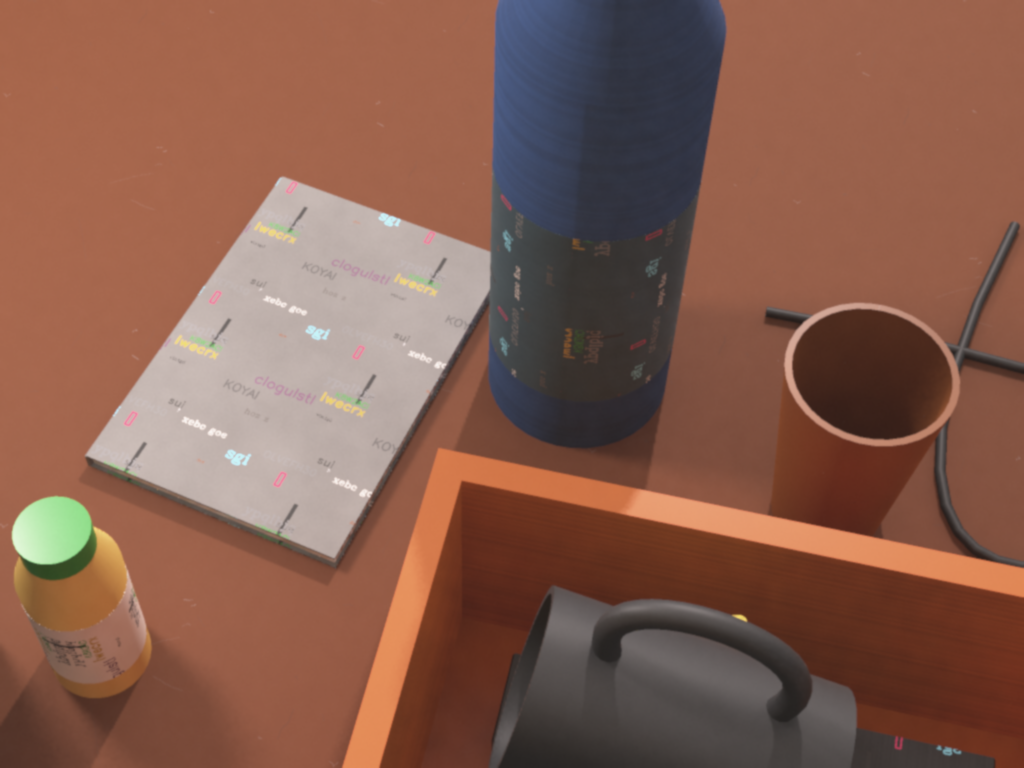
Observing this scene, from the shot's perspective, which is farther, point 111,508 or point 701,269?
point 701,269

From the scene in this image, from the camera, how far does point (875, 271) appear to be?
87.1 cm

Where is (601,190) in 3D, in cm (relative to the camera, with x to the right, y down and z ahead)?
(3.5, -7.5, 65.2)

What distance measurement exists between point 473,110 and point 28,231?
24.7cm

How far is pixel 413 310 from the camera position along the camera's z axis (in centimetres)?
83.8

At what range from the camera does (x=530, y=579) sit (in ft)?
2.317

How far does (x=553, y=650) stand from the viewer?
0.563 metres

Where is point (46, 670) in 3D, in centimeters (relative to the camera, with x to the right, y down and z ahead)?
(-20.3, 12.5, 73.4)

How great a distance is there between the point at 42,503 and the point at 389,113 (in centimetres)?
35.3

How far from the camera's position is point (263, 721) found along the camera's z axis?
722mm

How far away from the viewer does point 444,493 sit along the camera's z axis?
65.0 centimetres

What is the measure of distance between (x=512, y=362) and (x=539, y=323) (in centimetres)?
4.4

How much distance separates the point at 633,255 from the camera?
2.260 ft

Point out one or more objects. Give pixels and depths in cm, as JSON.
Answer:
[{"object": "book", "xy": [300, 370], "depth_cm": 81.6}, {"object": "mug", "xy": [665, 693], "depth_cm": 56.4}]

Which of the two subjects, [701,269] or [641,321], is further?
[701,269]

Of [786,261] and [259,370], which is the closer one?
[259,370]

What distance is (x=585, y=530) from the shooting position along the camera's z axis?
2.175ft

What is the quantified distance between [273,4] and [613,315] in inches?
14.39
